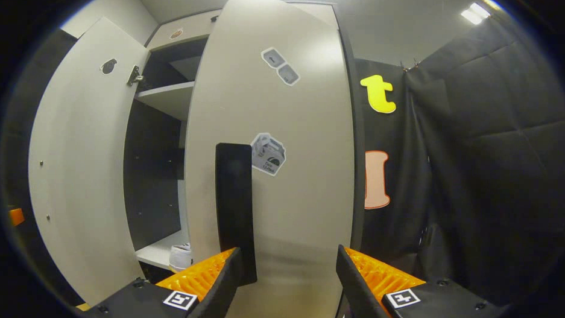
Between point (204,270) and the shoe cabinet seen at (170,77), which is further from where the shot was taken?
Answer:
The shoe cabinet seen at (170,77) lies farther out.
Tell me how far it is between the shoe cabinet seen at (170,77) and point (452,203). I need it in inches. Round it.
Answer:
Close to 48 in.
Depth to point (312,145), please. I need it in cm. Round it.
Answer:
Around 30 cm.
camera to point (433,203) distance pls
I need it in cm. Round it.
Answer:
Around 75 cm.
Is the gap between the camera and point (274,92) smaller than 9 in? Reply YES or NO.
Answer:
NO
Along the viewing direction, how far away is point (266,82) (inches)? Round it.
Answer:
It's roughly 12 in from the lens.
